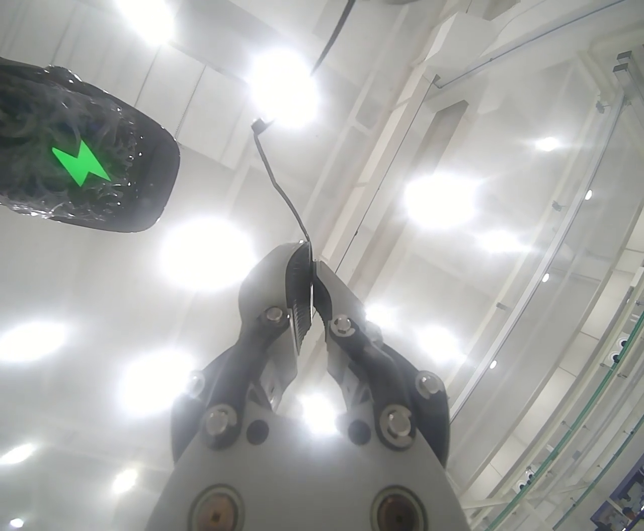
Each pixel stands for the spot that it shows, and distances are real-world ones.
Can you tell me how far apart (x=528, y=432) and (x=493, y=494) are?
4.167 feet

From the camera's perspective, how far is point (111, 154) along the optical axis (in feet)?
0.80

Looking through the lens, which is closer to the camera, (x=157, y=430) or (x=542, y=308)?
(x=542, y=308)

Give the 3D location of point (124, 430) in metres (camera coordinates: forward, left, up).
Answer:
(3.802, 3.184, -2.785)

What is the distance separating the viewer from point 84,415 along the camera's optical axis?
11.558 ft

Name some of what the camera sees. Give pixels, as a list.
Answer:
- zip tie (283, 195)

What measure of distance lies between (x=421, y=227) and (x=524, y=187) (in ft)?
5.45

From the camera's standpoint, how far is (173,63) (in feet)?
10.94

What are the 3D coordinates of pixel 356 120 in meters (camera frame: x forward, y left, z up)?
(4.585, -0.848, 2.788)

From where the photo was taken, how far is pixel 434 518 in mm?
48

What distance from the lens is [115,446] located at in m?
3.79

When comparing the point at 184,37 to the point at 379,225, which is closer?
the point at 184,37

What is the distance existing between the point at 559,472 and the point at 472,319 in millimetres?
3104

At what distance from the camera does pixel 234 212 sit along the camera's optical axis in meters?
3.92

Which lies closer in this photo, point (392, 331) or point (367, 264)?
point (392, 331)

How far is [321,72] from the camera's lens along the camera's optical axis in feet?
13.18

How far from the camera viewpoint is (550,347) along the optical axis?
11.854 feet

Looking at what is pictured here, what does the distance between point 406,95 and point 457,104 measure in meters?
1.05
